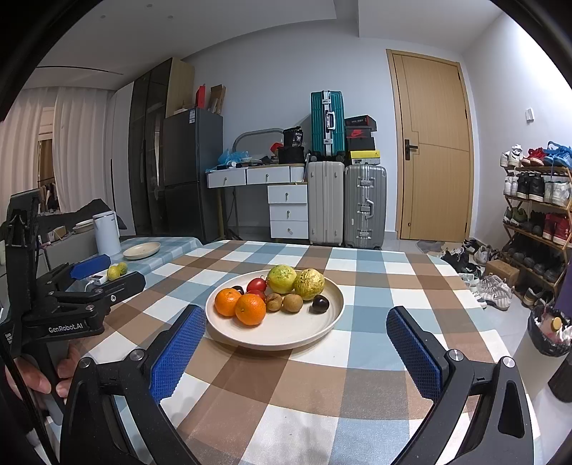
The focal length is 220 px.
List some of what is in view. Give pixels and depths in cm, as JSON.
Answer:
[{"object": "fruit plate", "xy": [286, 336], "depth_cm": 29.4}]

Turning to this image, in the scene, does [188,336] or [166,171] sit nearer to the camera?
[188,336]

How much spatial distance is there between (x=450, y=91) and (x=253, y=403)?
333.3 centimetres

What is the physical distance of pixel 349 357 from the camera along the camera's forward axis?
249mm

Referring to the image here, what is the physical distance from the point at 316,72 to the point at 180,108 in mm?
1871

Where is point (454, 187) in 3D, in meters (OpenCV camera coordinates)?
(2.031, -0.763, 2.204)

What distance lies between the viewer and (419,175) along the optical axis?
225.0 cm

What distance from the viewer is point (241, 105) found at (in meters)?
2.384

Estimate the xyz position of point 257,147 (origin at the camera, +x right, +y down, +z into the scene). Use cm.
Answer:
(-47.4, -124.7, 251.3)

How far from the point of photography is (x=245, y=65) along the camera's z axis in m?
2.171

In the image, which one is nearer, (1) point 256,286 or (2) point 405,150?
(1) point 256,286

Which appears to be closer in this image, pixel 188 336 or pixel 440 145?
pixel 188 336

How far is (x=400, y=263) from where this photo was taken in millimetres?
514

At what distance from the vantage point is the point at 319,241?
2.129m

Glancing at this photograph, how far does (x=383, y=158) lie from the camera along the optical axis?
2272 millimetres

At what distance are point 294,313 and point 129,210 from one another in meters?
3.619

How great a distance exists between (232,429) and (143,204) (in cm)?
338.4

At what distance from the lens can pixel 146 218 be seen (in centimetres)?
267.8
